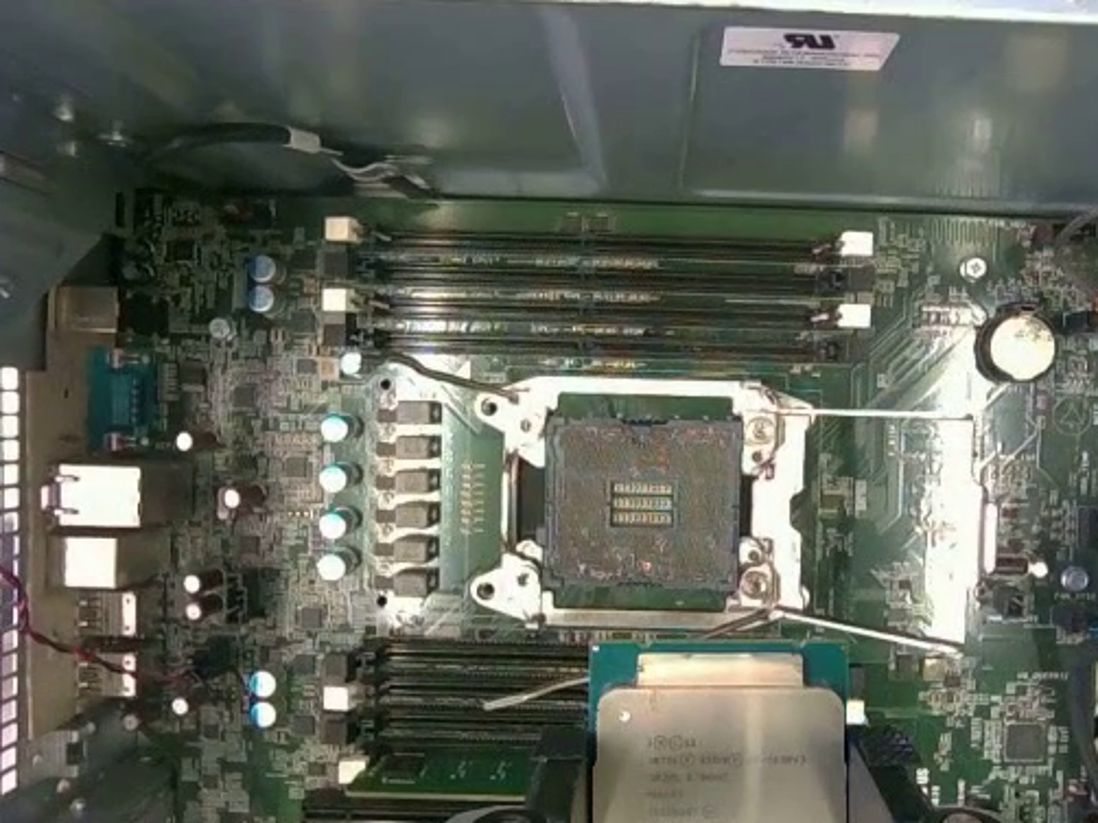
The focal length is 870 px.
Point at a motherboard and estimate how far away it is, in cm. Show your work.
Location: (482, 438)
Opposite edges: (167, 566), (1096, 566)
Size in pixels = 1096 − 167 = 929 px
Real size ≈ 28.9 cm
Distance from the camera = focal length × real size / size in pixels = 870 × 28.9 / 929 = 27.1 cm
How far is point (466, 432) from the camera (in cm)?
26.6
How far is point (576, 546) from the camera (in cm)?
26.5
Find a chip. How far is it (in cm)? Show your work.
Location: (641, 502)
Opposite edges: (545, 502), (737, 506)
Size in pixels = √((737 − 545)² + (506 − 502)²) = 192 px
Real size ≈ 5.9 cm
Distance from the camera = focal length × real size / size in pixels = 870 × 5.9 / 192 = 26.7 cm
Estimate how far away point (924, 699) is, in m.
0.271
